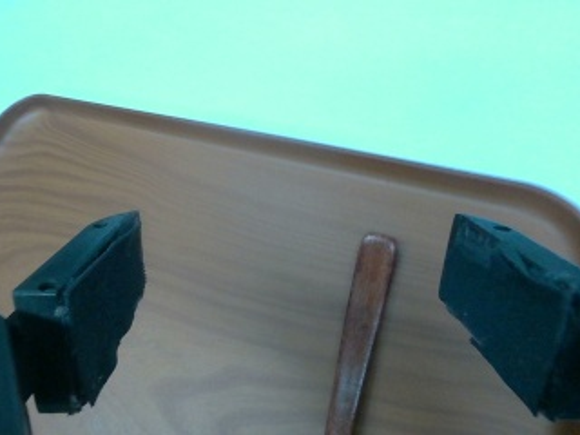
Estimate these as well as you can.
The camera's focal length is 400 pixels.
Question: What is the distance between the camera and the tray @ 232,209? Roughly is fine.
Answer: Approximately 8 inches.

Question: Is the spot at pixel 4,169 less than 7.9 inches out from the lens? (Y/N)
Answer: N.

